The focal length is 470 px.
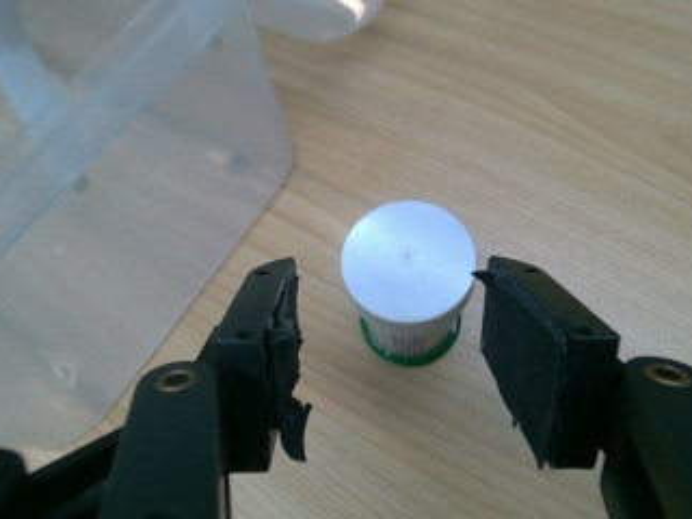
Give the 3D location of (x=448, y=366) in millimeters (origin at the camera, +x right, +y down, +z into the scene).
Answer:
(39, 41, 178)

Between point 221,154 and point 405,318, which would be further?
point 221,154

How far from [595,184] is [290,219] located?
13.5 cm

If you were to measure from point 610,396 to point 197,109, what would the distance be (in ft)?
0.459

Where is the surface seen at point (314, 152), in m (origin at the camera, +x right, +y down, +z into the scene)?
(-0.015, -0.052, 0.229)

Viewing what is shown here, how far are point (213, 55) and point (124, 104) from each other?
0.035 meters

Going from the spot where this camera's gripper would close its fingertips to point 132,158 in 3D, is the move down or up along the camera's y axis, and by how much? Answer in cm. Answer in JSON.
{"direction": "up", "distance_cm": 3.6}

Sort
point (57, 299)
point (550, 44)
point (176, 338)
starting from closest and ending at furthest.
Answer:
point (57, 299) < point (176, 338) < point (550, 44)

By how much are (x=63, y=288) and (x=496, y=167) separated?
0.176 m

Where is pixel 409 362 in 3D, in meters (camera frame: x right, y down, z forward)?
(0.024, 0.039, 0.178)

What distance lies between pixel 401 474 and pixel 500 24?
228mm

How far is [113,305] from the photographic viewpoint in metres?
0.163

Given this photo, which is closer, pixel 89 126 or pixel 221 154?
pixel 89 126

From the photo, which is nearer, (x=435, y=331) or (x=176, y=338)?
(x=435, y=331)

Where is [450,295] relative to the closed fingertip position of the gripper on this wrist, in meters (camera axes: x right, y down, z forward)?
(0.019, 0.003, 0.018)

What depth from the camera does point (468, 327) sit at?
0.183 meters

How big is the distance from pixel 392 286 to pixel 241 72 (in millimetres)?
92

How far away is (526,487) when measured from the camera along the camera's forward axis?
157 millimetres

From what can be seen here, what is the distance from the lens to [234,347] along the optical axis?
7.3 centimetres

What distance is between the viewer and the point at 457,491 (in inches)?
6.26

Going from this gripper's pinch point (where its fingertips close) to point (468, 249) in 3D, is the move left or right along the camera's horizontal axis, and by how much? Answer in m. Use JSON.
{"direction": "right", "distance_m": 0.025}

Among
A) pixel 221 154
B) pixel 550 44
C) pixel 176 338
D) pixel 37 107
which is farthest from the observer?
pixel 550 44

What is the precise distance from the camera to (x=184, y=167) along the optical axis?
16.1 cm

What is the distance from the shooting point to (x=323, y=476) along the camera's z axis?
0.166 meters

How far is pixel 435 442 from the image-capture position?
0.547 ft

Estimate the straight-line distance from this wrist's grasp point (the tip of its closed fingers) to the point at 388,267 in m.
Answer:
0.025

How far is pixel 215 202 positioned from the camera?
0.185 metres
